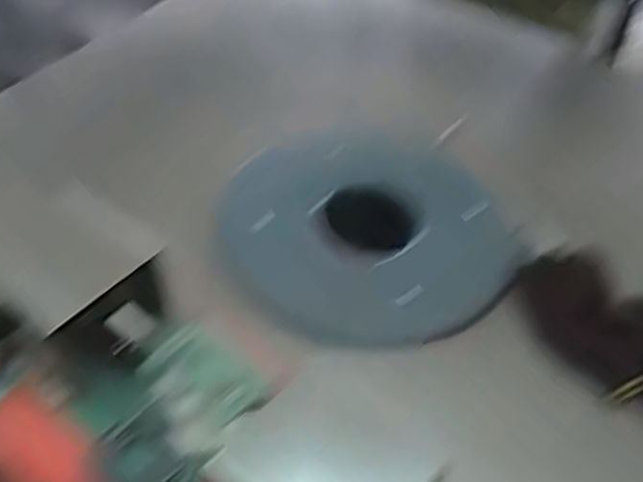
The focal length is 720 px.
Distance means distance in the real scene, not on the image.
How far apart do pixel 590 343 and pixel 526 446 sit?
0.12 metres

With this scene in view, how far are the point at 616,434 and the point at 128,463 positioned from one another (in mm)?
406

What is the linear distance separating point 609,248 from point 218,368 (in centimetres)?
65.7

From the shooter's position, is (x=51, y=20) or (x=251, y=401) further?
(x=51, y=20)

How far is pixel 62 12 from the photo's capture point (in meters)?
1.45

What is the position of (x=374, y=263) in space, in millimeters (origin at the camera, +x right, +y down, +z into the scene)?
(54, 23, 731)

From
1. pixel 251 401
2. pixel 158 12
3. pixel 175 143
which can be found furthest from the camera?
pixel 158 12

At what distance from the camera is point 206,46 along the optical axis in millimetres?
1122

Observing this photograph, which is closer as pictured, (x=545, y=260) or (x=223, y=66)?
(x=545, y=260)

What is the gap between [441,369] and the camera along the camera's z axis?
2.140 feet

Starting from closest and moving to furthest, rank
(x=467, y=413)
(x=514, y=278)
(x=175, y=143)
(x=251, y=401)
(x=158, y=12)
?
(x=251, y=401)
(x=467, y=413)
(x=514, y=278)
(x=175, y=143)
(x=158, y=12)

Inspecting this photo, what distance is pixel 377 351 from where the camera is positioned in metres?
0.66

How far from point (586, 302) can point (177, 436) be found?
37.7 centimetres

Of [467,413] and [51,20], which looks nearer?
[467,413]

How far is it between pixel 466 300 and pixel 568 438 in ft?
0.52

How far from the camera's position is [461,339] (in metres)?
0.68

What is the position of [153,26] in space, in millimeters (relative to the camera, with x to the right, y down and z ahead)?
(-242, -310, 1050)

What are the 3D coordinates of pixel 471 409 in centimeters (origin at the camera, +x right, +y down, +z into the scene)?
(13.1, 14.8, 63.1)

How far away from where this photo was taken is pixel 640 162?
106.2 centimetres

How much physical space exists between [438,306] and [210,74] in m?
0.62

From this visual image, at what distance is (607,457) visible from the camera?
1.970ft

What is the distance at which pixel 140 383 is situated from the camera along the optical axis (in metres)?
0.59

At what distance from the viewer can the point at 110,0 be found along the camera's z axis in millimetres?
1592
